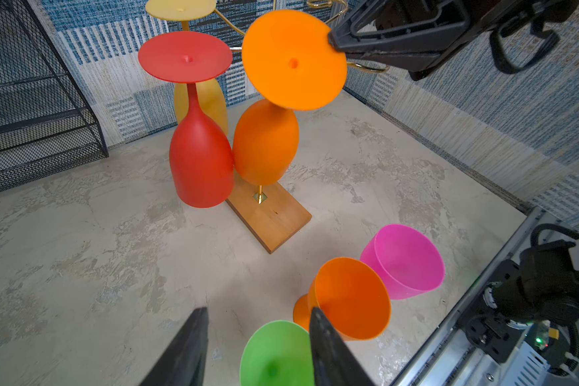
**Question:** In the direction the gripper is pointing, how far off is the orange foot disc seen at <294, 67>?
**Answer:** 12 cm more.

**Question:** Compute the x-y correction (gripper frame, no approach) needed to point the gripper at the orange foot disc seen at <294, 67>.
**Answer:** Move the gripper 3 cm to the right and 9 cm up.

